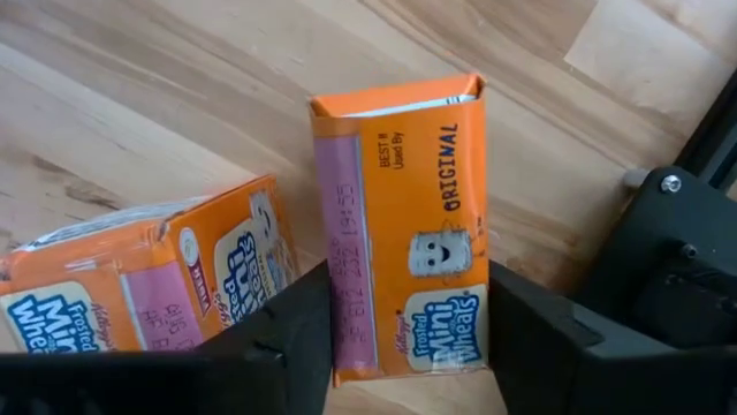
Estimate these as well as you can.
Operator: What's the overall length of the orange cereal box? Answer in a sentence.
Robot: Taking its longest dimension, the orange cereal box measures about 6.8 cm.
Operator: How wide is the orange cereal box, so I know how far to open the claw? Answer in a sentence.
Robot: The orange cereal box is approximately 3.6 cm in width.
Operator: Can you tell how far the orange cereal box is from the camera? Answer in a sentence.
Robot: From the lens, the orange cereal box is about 8.2 cm away.
